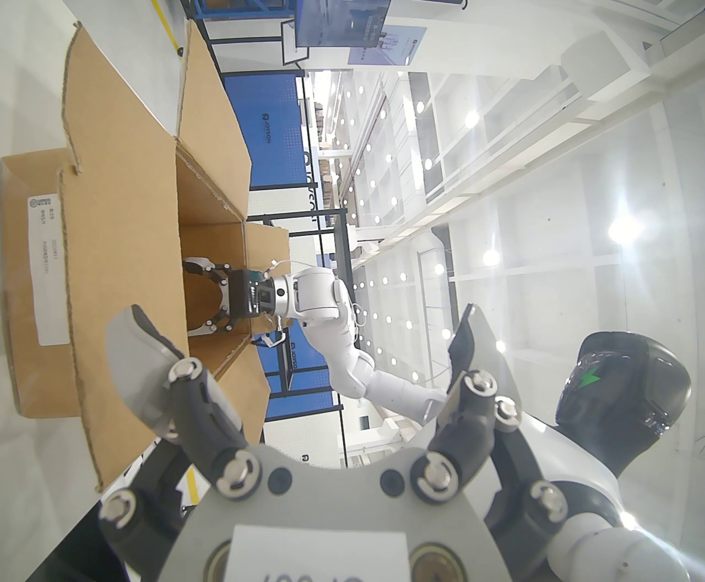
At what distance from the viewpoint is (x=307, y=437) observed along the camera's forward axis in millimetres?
3346

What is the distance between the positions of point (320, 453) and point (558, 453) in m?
3.557

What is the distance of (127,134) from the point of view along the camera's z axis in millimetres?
151

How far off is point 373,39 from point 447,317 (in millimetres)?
4531

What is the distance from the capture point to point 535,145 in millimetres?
3450

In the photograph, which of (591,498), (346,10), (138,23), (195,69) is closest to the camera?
(195,69)

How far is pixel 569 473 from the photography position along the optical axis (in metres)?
0.333

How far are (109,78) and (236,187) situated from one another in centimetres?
28.4

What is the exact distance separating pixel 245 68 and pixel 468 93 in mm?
3362

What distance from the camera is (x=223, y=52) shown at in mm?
2828

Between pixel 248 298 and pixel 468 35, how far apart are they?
371.8 centimetres

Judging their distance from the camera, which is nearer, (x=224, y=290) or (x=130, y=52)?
(x=224, y=290)

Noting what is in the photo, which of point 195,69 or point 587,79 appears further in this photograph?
point 587,79

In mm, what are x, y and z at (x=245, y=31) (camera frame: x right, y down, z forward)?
(-992, -2873, 2678)

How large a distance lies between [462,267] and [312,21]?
13.531 ft

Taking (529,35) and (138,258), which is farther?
(529,35)

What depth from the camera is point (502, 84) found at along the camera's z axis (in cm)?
357.6

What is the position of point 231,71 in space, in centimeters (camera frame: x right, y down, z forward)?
(-128.6, -273.5, 306.5)

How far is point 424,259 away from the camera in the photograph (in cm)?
567.1

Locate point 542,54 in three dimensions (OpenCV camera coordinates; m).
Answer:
(2.310, -2.708, 2.675)

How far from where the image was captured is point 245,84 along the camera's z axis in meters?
3.068

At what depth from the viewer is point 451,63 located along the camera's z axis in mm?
2855

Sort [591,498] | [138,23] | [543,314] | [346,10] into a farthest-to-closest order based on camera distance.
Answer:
[543,314] > [346,10] > [138,23] > [591,498]
